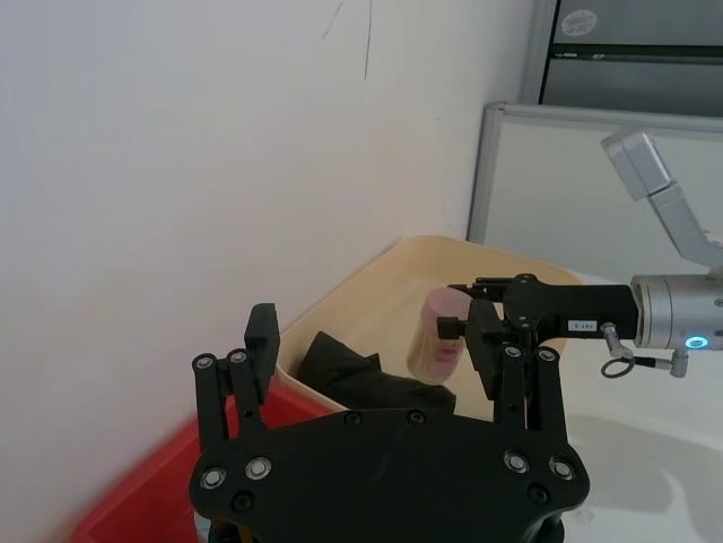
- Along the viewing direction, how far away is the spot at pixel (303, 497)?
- 10 cm
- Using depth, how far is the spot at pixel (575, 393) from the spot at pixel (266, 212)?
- 42 cm
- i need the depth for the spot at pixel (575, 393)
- 53 cm
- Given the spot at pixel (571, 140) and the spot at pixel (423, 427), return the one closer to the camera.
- The spot at pixel (423, 427)
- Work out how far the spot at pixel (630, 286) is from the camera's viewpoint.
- 34 cm
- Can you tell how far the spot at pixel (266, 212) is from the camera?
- 39 cm
